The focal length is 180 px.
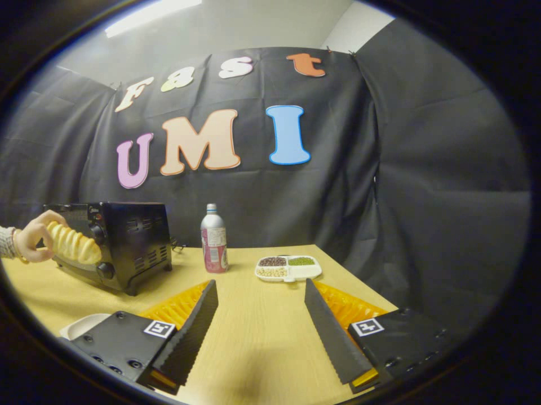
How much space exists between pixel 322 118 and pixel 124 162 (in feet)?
3.483

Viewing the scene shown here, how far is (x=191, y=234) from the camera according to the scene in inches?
30.70

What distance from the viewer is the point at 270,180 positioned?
0.766 metres

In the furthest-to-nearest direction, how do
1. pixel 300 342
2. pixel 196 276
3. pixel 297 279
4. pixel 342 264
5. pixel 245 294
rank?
pixel 342 264, pixel 196 276, pixel 297 279, pixel 245 294, pixel 300 342

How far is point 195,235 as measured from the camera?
0.780 meters

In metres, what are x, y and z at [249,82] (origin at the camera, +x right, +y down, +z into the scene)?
(-0.103, -0.709, 0.749)

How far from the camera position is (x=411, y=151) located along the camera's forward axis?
1.836 feet

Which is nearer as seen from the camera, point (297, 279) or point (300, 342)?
point (300, 342)

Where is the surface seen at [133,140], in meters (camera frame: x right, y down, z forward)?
(-0.752, -0.408, 0.761)

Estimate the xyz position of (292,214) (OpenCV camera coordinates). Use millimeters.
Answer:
(94, 58, 774)

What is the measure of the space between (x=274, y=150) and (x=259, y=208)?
0.290m

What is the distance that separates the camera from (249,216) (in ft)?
2.551

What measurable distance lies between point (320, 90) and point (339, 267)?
2.950ft

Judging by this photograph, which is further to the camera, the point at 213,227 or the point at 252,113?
the point at 252,113

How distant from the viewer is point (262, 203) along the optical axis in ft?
2.544

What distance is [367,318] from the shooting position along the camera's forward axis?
0.078 meters

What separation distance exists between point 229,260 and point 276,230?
28.6 cm

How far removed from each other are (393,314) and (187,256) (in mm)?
673

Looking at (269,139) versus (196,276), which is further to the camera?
(269,139)

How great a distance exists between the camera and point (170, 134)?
750 millimetres

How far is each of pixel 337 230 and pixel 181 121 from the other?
95.4 cm

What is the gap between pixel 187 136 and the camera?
29.47 inches

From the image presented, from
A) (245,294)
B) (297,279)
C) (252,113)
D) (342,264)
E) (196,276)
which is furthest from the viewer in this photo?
(342,264)
